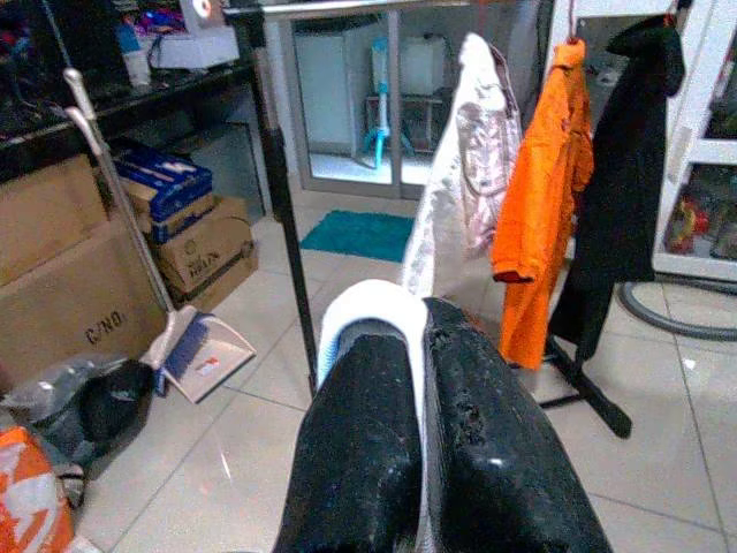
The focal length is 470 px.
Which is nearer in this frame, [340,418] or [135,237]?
[340,418]

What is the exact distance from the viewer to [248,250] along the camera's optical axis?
5.350ft

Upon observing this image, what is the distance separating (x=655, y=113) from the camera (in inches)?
28.42

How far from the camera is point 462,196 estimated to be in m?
0.779

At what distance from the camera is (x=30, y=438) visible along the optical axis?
815 mm

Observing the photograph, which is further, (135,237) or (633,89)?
(135,237)

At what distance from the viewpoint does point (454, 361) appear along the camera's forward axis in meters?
0.073

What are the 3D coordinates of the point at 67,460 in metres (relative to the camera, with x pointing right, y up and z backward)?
(-0.657, -0.410, -1.006)

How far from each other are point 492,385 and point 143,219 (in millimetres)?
1402

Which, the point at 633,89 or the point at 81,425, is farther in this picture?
the point at 81,425

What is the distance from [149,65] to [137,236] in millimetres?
648

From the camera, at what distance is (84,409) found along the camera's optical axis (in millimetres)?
1054

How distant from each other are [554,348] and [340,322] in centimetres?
124.5

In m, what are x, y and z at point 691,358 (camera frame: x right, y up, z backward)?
(0.820, -0.219, -1.163)

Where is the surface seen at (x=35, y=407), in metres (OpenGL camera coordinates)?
(-0.747, -0.303, -1.034)

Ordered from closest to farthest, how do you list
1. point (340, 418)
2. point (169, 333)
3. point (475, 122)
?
point (340, 418), point (475, 122), point (169, 333)

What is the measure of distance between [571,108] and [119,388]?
1.142m

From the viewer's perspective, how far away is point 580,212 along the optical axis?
0.842 meters

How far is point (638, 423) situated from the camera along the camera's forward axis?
3.385 ft

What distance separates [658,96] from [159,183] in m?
1.207

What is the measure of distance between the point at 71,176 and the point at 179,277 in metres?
0.381

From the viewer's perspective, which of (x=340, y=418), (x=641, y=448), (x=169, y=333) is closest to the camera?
(x=340, y=418)

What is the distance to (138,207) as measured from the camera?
129.5 cm
